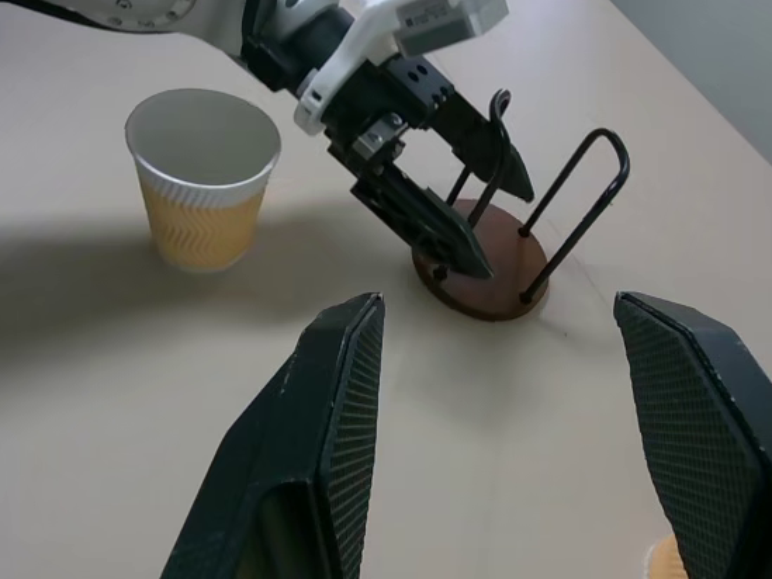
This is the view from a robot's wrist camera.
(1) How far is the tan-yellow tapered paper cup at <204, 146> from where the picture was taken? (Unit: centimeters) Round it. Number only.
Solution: 32
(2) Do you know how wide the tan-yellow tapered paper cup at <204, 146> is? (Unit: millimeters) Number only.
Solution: 62
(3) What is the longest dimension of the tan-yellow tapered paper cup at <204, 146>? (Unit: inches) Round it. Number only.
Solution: 4
